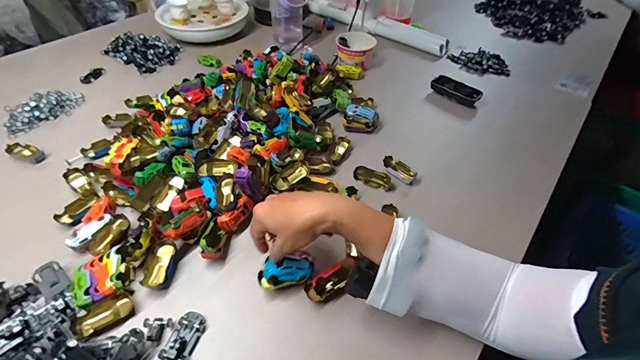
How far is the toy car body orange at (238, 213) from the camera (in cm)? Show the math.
Opposite edges: (220, 228), (252, 201)
True size ≈ 6.3 cm
Size in the image = sqrt((252 - 220)^2 + (228 - 201)^2) = 42 px
Focal length ≈ 320 px
Distance = focal length * true size / size in the image = 320 * 6.3 / 42 = 48.0 cm
